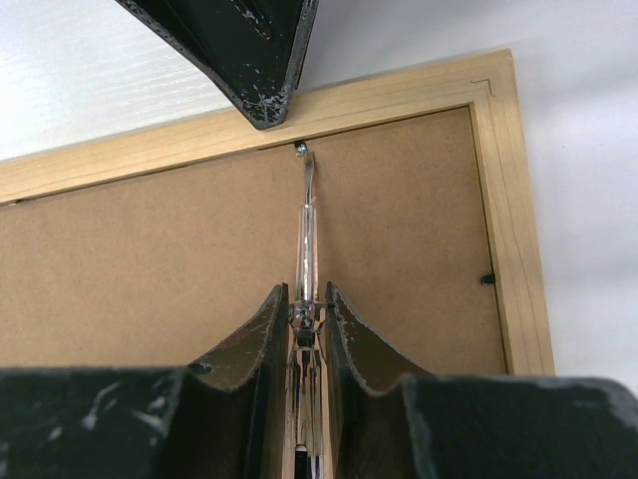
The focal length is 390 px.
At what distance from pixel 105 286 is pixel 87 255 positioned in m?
0.015

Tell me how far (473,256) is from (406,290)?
2.9 centimetres

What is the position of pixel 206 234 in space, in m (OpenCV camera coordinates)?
(-0.046, -0.004, 0.161)

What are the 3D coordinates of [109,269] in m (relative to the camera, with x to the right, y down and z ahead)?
(-0.091, 0.012, 0.169)

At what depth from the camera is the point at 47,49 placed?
0.537 feet

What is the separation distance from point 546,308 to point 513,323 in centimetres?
1.3

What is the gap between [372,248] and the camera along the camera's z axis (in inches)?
6.07

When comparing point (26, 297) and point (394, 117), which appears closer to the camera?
point (394, 117)

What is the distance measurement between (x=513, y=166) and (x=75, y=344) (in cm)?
19.8

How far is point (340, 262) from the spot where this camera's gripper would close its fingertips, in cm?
1.9

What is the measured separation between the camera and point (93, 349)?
175mm

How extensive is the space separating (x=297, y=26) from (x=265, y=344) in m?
0.085

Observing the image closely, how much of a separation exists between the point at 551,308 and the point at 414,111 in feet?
0.310

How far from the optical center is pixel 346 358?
3.27 inches

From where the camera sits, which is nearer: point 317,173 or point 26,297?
point 317,173

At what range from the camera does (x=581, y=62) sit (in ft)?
0.464

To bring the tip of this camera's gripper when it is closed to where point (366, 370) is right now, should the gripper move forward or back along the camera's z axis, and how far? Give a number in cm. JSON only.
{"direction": "back", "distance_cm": 7.3}

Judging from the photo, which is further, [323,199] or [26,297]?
[26,297]

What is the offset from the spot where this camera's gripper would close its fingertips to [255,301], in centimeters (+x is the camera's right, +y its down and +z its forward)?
(-2.3, 0.4, 1.4)

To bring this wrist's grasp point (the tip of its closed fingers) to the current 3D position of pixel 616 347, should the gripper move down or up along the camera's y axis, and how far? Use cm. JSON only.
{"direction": "down", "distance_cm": 2.1}

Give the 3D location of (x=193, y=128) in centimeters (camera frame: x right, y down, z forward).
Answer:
(-4.9, -4.5, 15.2)

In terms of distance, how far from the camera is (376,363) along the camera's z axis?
0.264ft

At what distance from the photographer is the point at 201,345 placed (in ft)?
0.553

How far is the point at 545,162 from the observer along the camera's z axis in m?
0.147

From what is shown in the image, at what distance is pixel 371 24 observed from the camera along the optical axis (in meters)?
0.147
